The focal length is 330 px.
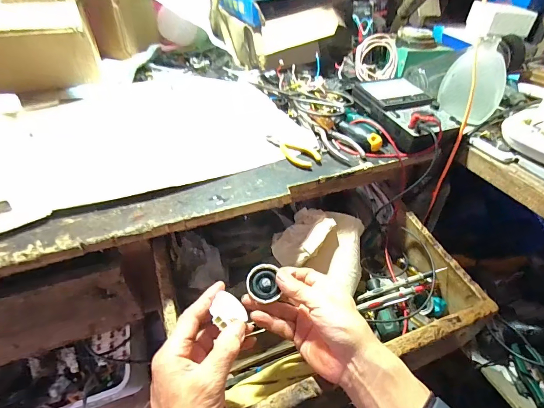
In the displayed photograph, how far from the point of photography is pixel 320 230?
1.531 feet

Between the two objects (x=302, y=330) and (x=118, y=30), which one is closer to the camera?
(x=302, y=330)

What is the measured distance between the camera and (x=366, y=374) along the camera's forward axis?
30.7 centimetres

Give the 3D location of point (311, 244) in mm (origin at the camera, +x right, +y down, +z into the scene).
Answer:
(58, 57, 466)

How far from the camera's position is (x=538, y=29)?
816 mm

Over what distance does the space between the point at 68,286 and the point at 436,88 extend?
63.2 cm

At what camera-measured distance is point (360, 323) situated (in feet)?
1.085

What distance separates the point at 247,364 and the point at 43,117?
20.20 inches

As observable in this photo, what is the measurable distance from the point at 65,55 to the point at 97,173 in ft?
1.053

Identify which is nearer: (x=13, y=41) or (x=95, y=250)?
(x=95, y=250)

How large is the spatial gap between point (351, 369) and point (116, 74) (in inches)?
25.95

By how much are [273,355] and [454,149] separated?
0.414 metres

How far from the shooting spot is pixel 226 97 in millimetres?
595

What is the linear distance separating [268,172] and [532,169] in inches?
14.60

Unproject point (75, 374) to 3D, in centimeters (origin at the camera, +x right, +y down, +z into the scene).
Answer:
(-43.6, 37.9, 75.7)

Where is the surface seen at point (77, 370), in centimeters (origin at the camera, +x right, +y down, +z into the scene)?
(-43.1, 37.0, 75.7)

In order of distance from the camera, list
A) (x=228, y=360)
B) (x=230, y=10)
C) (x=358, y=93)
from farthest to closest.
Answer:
(x=230, y=10) > (x=358, y=93) > (x=228, y=360)

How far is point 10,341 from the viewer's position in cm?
44.9

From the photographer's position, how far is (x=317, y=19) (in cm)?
65.2

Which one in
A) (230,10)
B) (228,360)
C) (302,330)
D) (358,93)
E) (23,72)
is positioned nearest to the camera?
(228,360)

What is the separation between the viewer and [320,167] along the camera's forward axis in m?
0.476

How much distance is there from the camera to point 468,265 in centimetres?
71.3

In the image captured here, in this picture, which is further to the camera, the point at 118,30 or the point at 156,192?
the point at 118,30
